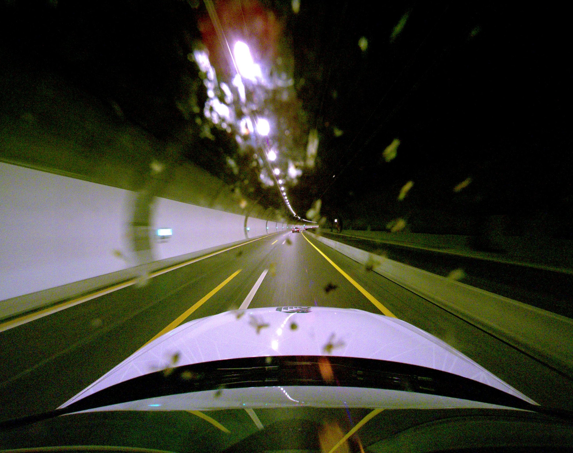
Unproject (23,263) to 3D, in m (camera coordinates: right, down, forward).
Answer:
(-6.46, 0.91, 5.19)

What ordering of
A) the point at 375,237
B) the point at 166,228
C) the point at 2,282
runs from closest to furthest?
the point at 2,282 → the point at 166,228 → the point at 375,237

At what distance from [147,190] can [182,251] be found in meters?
4.21

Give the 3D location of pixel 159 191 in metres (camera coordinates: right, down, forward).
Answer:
(-6.18, -1.55, 10.14)

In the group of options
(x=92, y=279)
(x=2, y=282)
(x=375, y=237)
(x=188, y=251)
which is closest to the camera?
(x=2, y=282)

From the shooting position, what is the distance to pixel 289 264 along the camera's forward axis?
340 inches

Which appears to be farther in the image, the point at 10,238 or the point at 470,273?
the point at 470,273

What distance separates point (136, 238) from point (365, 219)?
2773 centimetres

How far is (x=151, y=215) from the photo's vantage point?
32.6ft

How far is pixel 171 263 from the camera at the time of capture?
9270mm

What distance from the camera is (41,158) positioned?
5.33m

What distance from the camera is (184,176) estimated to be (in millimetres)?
11322

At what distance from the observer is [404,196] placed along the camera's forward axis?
1862 cm

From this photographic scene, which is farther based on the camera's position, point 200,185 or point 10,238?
point 200,185

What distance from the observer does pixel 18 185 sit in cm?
510

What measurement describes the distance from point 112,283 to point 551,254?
1518 centimetres

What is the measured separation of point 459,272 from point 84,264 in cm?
1177

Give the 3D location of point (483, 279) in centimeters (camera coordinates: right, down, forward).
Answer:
(527, 147, 586)

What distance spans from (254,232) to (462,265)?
29.8m

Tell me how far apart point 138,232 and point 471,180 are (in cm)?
1671

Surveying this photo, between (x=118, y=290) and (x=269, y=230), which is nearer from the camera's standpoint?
(x=118, y=290)

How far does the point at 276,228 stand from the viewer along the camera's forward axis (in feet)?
228

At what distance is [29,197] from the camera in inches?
210
